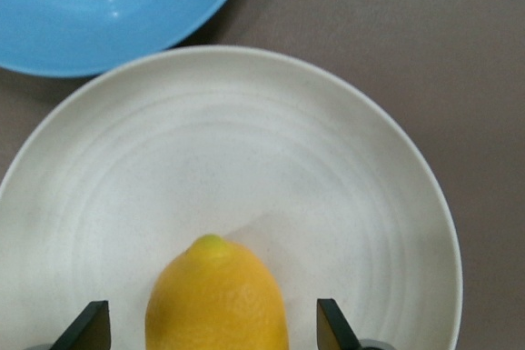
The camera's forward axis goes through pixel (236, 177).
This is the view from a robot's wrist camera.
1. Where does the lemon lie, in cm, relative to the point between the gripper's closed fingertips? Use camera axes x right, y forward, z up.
(0.3, -2.7, -0.3)
